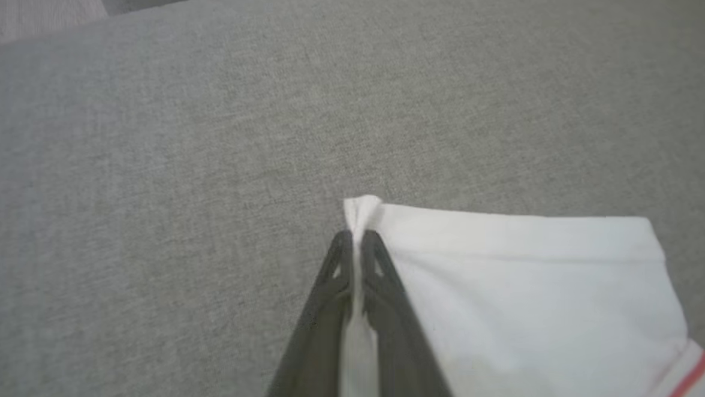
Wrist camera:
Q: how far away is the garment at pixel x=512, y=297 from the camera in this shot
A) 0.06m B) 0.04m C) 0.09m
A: C)
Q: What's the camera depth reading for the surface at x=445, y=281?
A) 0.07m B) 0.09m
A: B)
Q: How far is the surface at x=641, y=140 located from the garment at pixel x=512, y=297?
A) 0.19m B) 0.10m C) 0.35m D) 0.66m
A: B)
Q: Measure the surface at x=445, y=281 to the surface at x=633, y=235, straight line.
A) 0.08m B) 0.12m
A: A)
